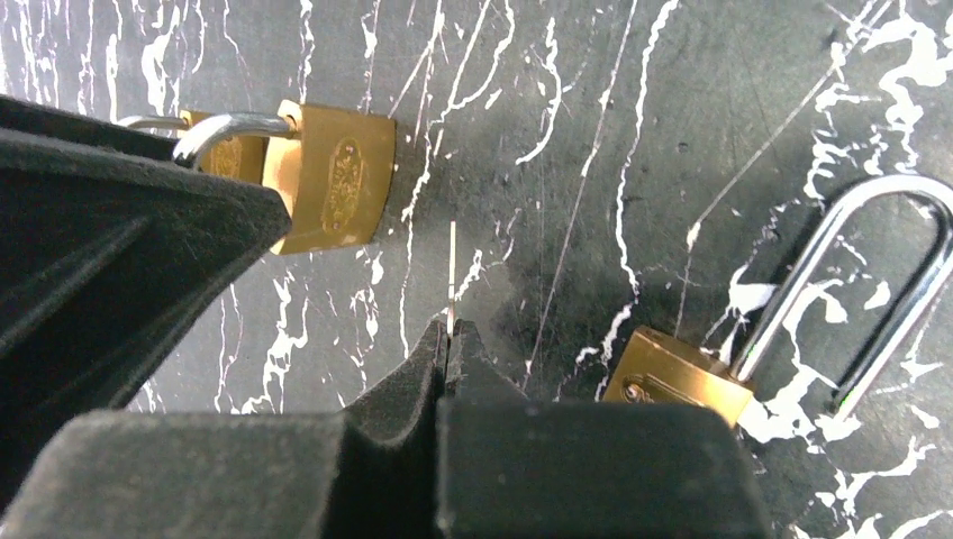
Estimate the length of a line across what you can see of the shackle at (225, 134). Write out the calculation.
Real span ~ 3.0 cm
Edge pixels: (173, 151), (285, 116)
Apparent span = sqrt((285 - 173)**2 + (151 - 116)**2) = 117 px
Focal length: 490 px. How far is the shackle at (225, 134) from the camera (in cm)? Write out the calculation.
Distance from the camera = focal length * real span / apparent span = 490 * 3.0 / 117 = 12.6 cm
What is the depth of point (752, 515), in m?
0.030
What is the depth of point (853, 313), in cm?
10.5
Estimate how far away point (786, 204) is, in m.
0.110
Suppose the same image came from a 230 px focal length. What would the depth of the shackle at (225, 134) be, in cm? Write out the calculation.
Distance from the camera = focal length * real span / apparent span = 230 * 3.0 / 117 = 5.9 cm
